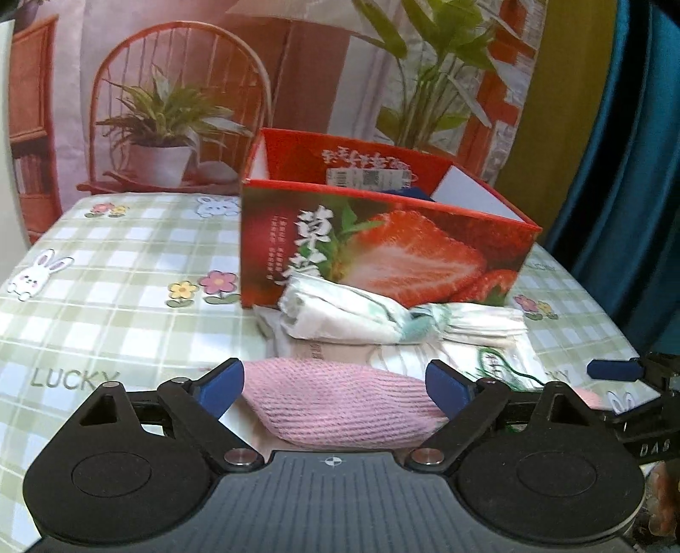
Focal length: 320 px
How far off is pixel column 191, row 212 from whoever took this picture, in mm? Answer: approximately 424 mm
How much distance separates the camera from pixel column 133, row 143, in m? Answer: approximately 0.481 m
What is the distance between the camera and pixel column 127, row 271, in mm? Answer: approximately 296 mm
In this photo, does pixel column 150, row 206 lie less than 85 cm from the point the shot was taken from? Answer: yes
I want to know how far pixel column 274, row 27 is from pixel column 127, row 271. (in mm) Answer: approximately 444 mm
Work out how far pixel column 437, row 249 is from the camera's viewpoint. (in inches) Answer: approximately 10.8 in
